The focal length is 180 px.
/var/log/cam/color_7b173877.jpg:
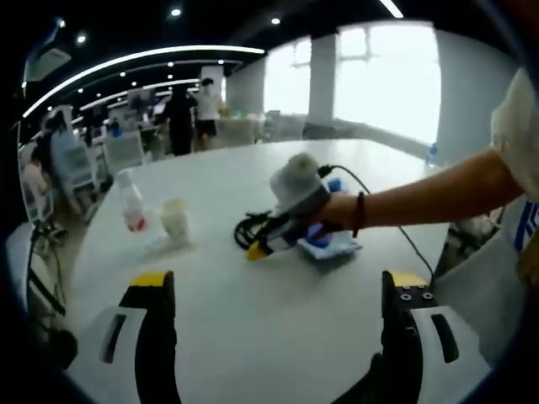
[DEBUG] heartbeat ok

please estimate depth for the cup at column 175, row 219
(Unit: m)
0.29m.
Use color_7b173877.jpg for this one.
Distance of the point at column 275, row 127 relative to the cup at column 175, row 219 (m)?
2.76m.
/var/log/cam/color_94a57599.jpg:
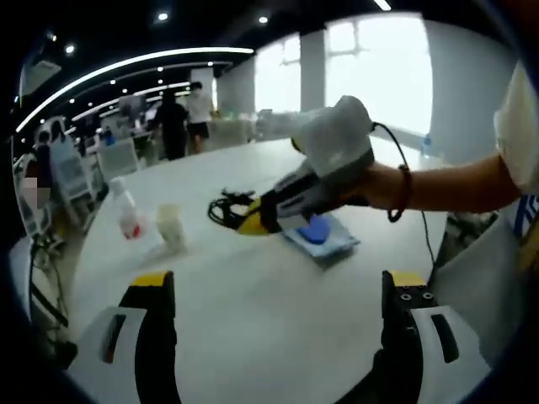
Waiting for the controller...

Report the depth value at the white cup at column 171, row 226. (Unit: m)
0.29m.
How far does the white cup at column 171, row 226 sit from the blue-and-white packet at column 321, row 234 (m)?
0.29m.
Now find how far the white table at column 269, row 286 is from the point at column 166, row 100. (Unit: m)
2.70m.
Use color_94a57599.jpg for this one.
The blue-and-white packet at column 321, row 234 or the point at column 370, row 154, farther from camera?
The blue-and-white packet at column 321, row 234.
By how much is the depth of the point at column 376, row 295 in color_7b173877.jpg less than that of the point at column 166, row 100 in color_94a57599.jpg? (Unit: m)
1.65m.
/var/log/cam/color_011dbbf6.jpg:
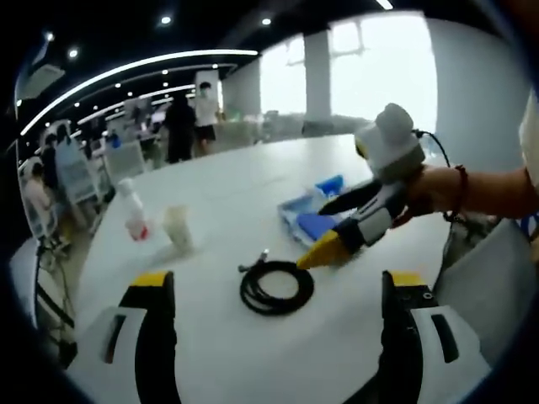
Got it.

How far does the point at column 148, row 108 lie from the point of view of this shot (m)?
2.26m.
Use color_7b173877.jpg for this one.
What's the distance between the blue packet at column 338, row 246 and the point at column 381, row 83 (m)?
2.55m.
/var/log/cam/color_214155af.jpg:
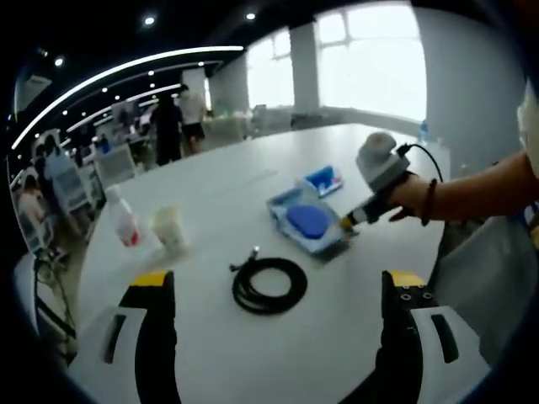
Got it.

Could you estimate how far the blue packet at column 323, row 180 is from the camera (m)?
0.51m.
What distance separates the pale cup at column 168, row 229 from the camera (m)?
0.28m.
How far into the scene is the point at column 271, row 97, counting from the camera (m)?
3.49m.
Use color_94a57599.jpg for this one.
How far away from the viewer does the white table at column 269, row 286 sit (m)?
0.26m.
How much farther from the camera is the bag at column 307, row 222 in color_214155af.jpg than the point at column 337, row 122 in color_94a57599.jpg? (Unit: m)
0.24m.
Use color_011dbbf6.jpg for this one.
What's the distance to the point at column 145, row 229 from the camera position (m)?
0.26m.
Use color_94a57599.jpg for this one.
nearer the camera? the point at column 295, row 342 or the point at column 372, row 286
The point at column 295, row 342.
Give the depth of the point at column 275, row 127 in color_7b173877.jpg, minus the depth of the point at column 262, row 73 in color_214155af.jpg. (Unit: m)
-0.61m.
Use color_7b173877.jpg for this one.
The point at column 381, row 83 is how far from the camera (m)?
1.77m.
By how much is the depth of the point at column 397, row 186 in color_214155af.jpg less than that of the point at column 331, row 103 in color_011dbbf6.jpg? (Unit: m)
2.35m.
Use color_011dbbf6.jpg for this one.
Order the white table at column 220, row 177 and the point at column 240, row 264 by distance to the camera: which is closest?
The point at column 240, row 264.
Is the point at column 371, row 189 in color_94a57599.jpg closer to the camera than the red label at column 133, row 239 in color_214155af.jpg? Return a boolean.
True
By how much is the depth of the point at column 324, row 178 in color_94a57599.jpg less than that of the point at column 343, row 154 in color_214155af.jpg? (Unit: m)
0.63m.
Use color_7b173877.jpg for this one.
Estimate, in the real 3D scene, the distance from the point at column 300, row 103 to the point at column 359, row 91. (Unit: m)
1.38m.
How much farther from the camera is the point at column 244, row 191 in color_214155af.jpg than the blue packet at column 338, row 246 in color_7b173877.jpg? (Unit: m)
0.19m.
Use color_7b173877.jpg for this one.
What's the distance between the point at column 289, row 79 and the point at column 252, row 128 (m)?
2.26m.
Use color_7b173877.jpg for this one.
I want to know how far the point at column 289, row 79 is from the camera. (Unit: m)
3.25m.
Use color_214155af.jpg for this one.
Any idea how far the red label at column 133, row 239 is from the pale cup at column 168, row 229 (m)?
0.08m.
